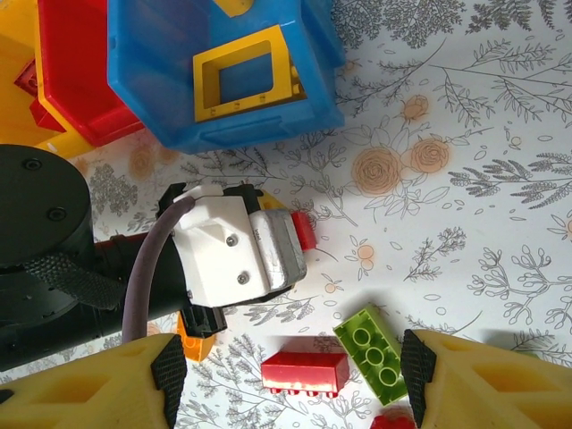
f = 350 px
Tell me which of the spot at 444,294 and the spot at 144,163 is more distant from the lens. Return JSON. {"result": "spot at 144,163"}
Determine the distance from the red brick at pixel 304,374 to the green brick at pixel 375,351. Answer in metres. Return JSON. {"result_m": 0.056}
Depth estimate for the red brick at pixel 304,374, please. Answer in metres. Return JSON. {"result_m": 0.262}
